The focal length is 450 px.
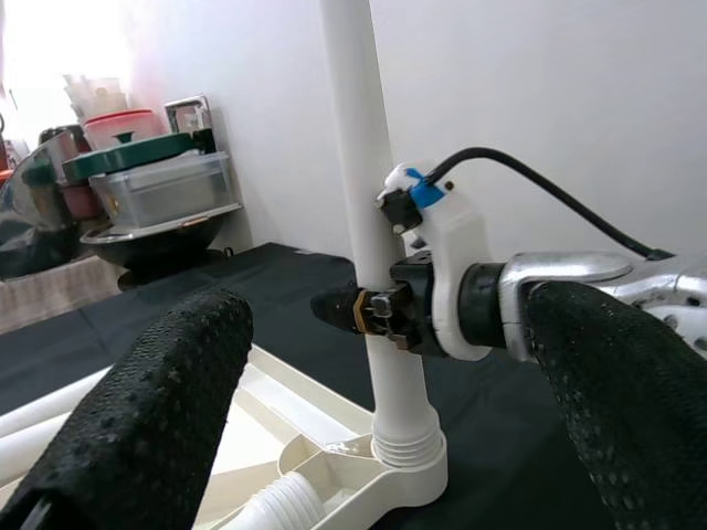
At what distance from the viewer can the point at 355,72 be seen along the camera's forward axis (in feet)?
0.819

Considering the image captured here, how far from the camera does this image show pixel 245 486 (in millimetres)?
316

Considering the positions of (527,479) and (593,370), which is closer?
(593,370)

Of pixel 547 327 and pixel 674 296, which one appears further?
pixel 674 296

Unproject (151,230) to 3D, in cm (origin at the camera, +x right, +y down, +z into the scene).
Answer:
(-46.5, -8.2, 101.9)

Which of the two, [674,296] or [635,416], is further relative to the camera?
[674,296]

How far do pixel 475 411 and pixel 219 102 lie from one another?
940 mm

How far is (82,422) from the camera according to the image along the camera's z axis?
6.1cm

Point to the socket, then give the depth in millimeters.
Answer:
[409, 465], 293 millimeters

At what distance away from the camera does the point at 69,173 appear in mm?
1040

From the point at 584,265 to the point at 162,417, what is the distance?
198 mm

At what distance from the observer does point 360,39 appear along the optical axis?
0.779ft

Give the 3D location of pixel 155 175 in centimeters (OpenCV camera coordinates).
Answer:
(-45.5, -20.5, 101.4)

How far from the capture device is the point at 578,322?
0.271 feet

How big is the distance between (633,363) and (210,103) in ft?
3.858

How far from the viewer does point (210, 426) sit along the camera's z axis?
0.250 feet

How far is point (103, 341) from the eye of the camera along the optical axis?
67.3 cm

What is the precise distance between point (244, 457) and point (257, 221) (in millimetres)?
786
